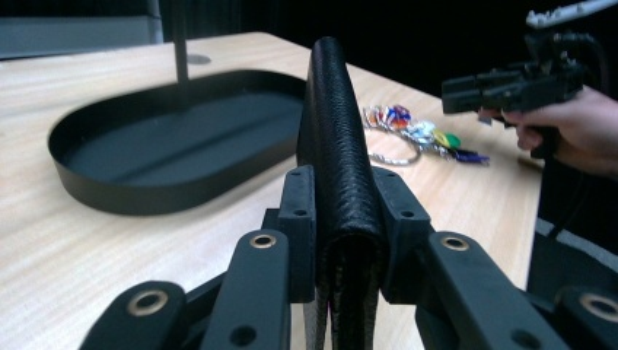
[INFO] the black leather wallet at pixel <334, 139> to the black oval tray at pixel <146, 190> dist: 16 centimeters
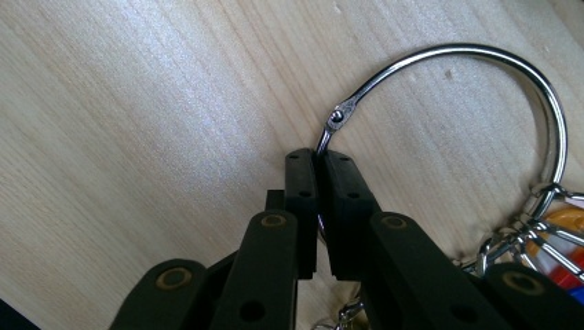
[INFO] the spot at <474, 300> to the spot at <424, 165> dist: 6 centimeters
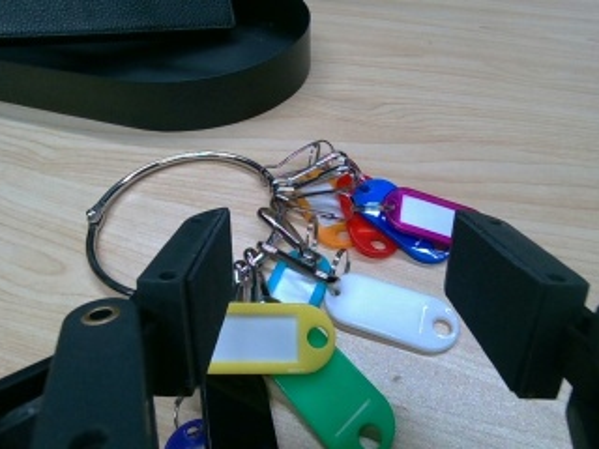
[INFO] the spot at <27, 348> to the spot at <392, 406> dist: 13 centimeters
